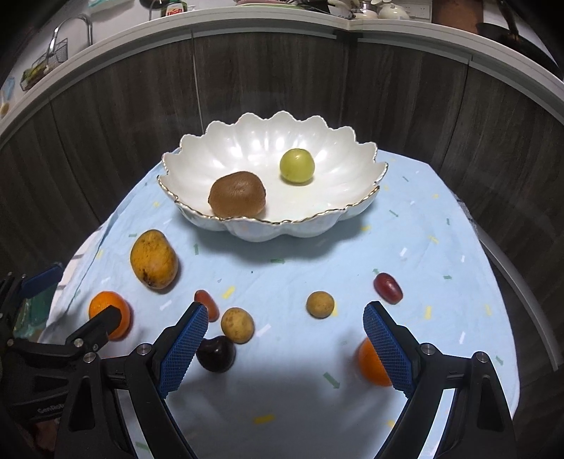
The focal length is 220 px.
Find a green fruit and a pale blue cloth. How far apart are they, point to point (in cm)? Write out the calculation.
Green fruit: at (296, 163), depth ≈ 26.8 cm
Pale blue cloth: at (275, 407), depth ≈ 12.3 cm
Gap across the image ≈ 22.1 cm
Depth gap = 26.8 - 12.3 = 14.5 cm
Distance = sqrt(gap across the image^2 + depth gap^2) = sqrt(22.1^2 + 14.5^2) = 26.4 cm
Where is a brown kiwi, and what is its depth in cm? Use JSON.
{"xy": [235, 195], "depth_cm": 20.9}
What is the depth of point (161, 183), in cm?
19.2
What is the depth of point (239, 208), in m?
0.21
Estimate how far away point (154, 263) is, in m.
0.17
